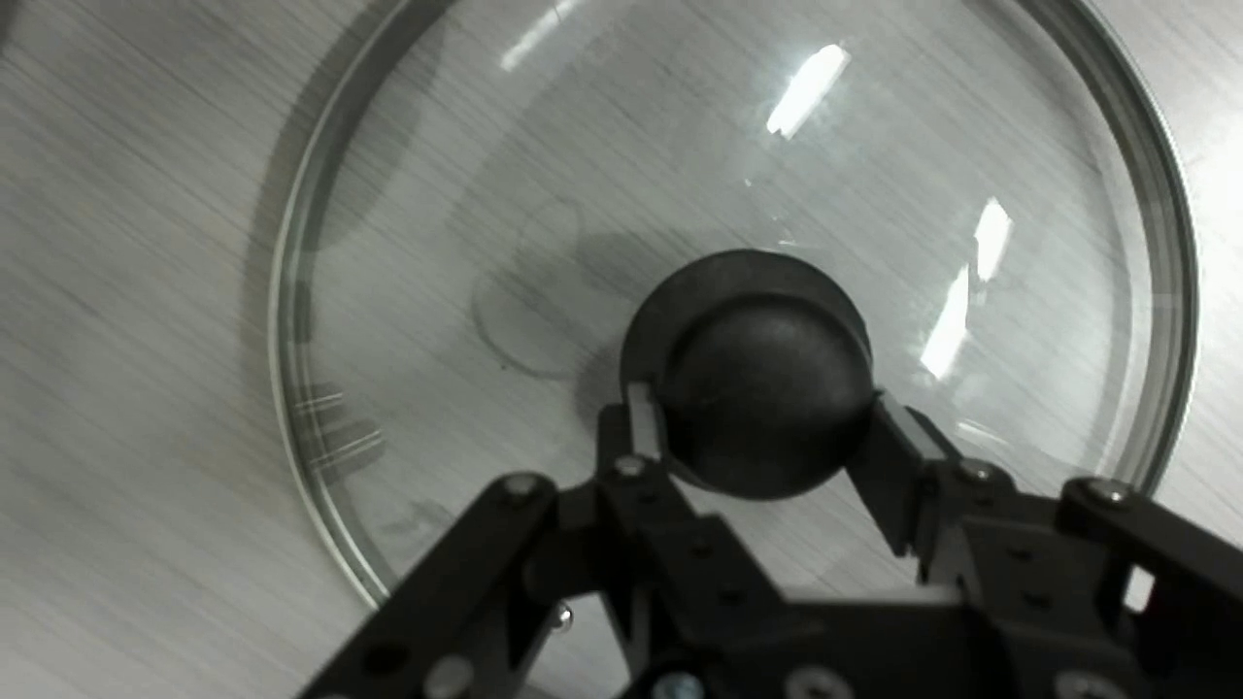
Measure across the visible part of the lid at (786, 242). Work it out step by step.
True size ≈ 25.3 cm
Endpoints: (273, 317), (1180, 186)
Size in pixels = √((1180 - 273)² + (317 - 186)²) = 916 px
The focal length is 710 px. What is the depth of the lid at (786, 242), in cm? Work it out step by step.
Depth = focal length · true size / size in pixels = 710 · 25.3 / 916 = 19.6 cm
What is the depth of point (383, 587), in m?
0.221
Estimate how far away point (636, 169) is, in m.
0.199
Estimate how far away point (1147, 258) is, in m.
0.206
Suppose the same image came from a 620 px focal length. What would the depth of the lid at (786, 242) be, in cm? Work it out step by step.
Depth = focal length · true size / size in pixels = 620 · 25.3 / 916 = 17.1 cm
